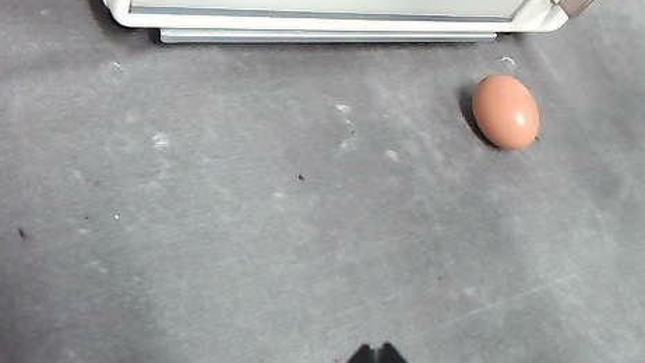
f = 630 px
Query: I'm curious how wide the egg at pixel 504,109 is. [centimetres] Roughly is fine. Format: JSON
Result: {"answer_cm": 6}
